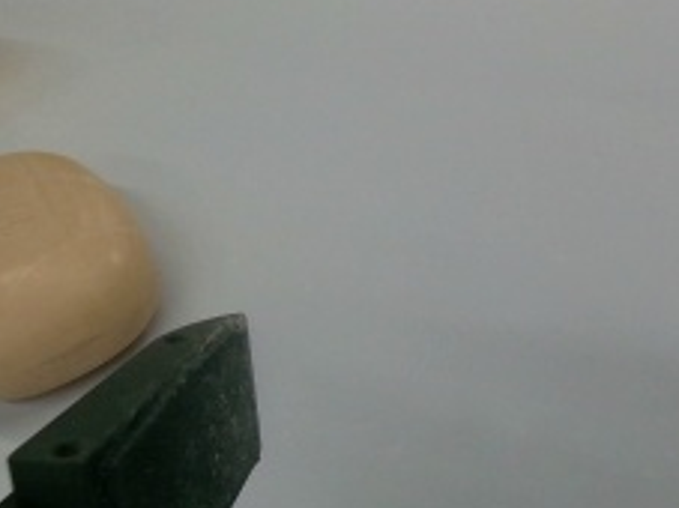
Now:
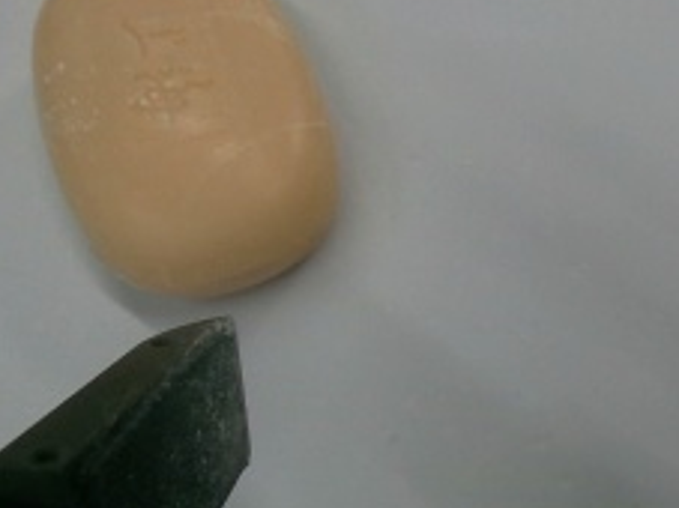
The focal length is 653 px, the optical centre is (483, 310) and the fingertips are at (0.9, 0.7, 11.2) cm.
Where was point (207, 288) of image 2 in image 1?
[38, 374]
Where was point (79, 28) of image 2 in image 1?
out of view
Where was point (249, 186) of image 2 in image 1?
[66, 280]
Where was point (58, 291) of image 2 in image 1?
out of view
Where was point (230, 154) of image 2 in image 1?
[48, 261]
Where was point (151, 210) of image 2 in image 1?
out of view
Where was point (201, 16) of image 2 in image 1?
[24, 182]
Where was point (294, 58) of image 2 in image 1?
[107, 194]
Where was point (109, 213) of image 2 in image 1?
out of view
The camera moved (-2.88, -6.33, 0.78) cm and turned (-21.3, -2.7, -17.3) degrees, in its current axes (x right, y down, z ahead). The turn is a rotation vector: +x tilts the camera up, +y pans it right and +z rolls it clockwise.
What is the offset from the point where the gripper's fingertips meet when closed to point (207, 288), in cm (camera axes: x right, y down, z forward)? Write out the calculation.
Same point in image 1: (38, 374)
Lens distortion: small
Without the rotation = (38, 374) rotated by (21.3, 2.7, 17.3) degrees = (90, -8)
Shift in y = -8 - 288 = -296 px
Pixels from centre = -8 - 310 = -318 px
Depth = (focal length * move down - pixels from centre * move ahead) / shift = (653 * (-6.33) - (-318) * 0.78) / (-296) = (-4133.49 - (-248.04)) / (-296) = -3885.45 / (-296) = 13.1 cm
Right of the camera = (x - centre x) * depth / focal length = (207 - 483) * 13.1 / 653 = -5.5 cm
Down from the camera = (y - centre y) * depth / focal length = (288 - 310) * 13.1 / 653 = -0.4 cm
From the fingertips = (right, down, depth) - fingertips = (-5.5, -0.4, 13.1) - (0.9, 0.7, 11.2) = (-6.4, -1.1, 1.9) cm
Between the fingers? no
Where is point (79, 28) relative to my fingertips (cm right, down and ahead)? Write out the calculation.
Same point in image 1: out of view, so can't triangulate
Estimated depth ~ 13.6 cm
Right of the camera = (x - centre x) * depth / focal length = (79 - 483) * 13.6 / 653 = -8.4 cm
Down from the camera = (y - centre y) * depth / focal length = (28 - 310) * 13.6 / 653 = -5.9 cm
From the fingertips = (right, down, depth) - fingertips = (-8.4, -5.9, 13.6) - (0.9, 0.7, 11.2) = (-9.3, -6.6, 2.4) cm
Between the fingers? no
